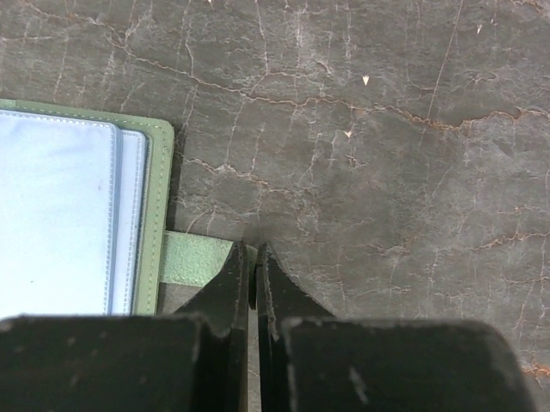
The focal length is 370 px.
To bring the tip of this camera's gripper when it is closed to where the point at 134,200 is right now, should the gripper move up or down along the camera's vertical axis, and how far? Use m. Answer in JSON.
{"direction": "up", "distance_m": 0.019}

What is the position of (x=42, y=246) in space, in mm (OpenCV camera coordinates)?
(-86, 15, 133)

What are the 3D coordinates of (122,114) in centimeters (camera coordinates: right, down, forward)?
(-6.0, -3.6, 14.2)

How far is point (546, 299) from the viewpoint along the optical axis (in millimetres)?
190

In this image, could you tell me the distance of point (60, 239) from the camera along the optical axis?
5.28 inches

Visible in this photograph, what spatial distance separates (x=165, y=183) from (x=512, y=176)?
0.520ft

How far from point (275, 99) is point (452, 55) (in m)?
0.08

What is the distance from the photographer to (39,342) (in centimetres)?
3.2

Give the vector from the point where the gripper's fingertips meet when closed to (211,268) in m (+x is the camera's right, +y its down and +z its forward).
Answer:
(-0.018, 0.009, 0.005)

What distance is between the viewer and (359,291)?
6.70 inches

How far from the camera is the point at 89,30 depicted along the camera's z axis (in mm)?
137

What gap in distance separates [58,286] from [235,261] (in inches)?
2.87

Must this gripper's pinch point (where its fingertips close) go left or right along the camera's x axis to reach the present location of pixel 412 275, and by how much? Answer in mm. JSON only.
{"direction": "right", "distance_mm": 72}

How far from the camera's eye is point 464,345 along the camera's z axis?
0.110 feet

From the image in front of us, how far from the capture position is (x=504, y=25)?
16.9 centimetres

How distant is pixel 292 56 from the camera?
0.15 meters

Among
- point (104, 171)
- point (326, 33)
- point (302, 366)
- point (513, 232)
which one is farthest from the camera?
point (513, 232)

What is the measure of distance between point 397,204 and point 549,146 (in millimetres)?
81

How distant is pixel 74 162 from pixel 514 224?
0.20 m

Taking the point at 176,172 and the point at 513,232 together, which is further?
the point at 513,232

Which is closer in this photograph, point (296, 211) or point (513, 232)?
point (296, 211)

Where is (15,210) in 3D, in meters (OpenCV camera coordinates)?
(-0.095, 0.002, 0.130)

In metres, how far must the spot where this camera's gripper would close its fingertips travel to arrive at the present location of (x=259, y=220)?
0.01

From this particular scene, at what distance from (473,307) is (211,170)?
14.1cm

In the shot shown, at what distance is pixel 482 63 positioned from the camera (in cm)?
16.9

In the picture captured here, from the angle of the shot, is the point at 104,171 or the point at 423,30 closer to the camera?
the point at 104,171

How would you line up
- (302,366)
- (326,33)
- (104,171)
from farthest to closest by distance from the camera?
1. (326,33)
2. (104,171)
3. (302,366)
